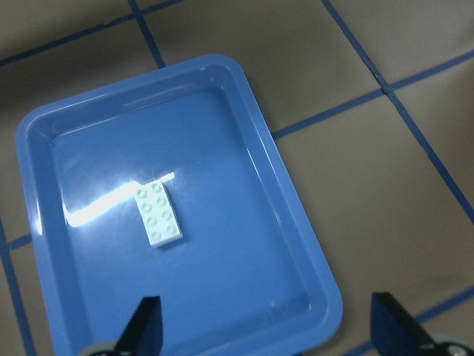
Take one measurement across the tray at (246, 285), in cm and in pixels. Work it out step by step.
Physical span ≈ 26.2 cm
Edge pixels: (39, 270), (294, 190)
Span in the image = sqrt((294 - 39)^2 + (270 - 190)^2) = 267 px
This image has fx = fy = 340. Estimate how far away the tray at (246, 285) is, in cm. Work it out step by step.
Depth = focal length * physical span / span in the image = 340 * 26.2 / 267 = 33.4 cm
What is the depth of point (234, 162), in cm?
39.6
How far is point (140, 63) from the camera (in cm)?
44.3
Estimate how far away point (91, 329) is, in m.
0.343
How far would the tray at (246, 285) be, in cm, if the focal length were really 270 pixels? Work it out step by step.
Depth = focal length * physical span / span in the image = 270 * 26.2 / 267 = 26.5 cm
